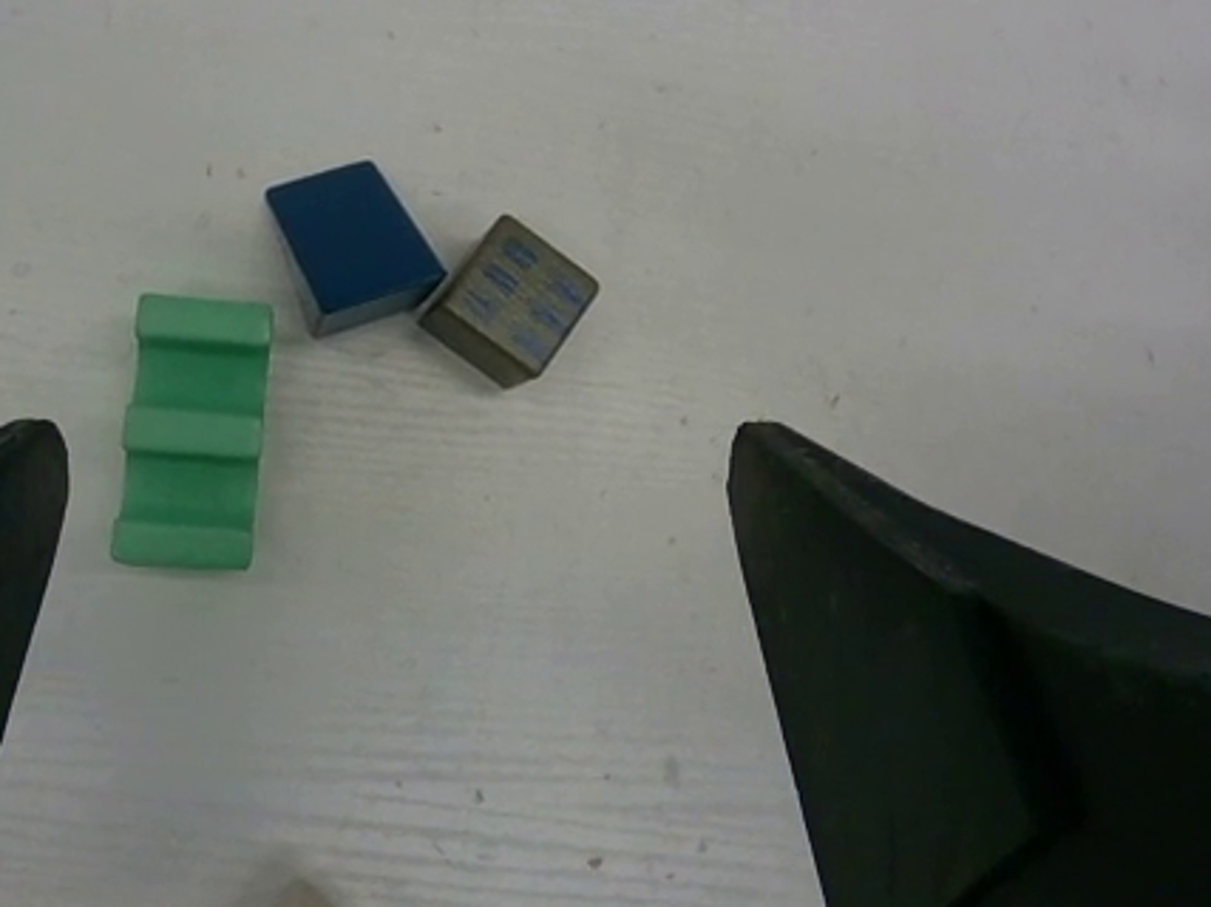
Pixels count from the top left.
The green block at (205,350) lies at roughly twenty-five centimetres from the camera.
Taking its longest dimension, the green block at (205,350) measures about six centimetres.
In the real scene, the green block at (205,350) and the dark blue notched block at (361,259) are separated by four centimetres, point to point.
